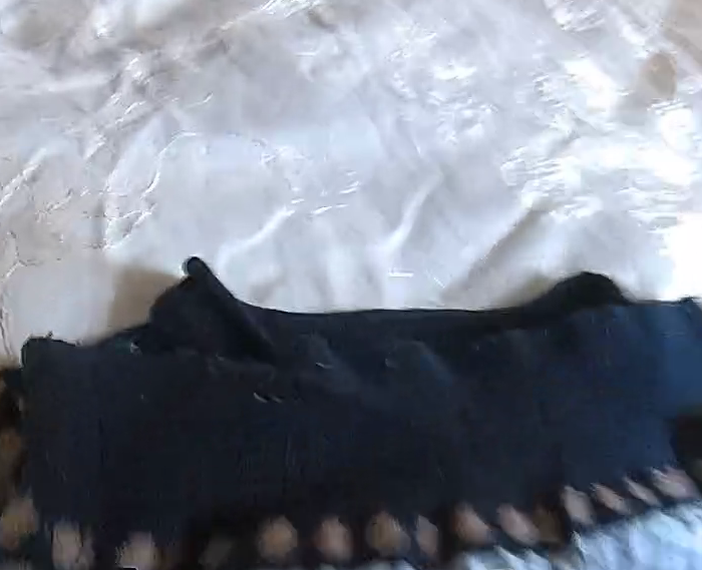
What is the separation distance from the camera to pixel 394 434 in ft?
0.750

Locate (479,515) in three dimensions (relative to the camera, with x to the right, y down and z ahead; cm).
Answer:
(3.9, 6.7, 21.2)

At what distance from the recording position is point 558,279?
31.7 centimetres

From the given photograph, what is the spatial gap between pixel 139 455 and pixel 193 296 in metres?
0.065

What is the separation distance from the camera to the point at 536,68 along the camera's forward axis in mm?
452

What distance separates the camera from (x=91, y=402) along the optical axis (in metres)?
0.196

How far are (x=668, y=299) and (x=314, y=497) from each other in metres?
0.214

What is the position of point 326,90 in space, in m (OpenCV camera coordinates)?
(-0.011, -0.096, 0.360)

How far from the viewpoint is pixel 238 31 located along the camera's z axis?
378 mm

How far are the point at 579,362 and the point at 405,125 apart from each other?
0.488ft

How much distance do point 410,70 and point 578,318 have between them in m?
0.176

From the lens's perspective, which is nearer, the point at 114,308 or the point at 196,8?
the point at 114,308

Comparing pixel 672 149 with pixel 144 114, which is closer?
pixel 144 114

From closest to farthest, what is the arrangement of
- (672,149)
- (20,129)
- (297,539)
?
(297,539) → (20,129) → (672,149)

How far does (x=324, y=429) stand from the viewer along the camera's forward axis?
22.3 cm

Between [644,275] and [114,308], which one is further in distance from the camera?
[644,275]

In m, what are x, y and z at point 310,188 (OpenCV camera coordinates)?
(-0.016, -0.040, 0.308)

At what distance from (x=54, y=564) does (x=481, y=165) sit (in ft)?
0.869

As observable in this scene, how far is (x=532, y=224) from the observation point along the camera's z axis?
336 mm

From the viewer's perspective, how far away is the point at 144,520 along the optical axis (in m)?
0.182

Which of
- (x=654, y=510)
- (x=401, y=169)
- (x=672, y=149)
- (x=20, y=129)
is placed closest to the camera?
(x=654, y=510)

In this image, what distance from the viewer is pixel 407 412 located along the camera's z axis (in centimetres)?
23.6

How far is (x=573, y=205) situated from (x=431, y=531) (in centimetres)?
20.7
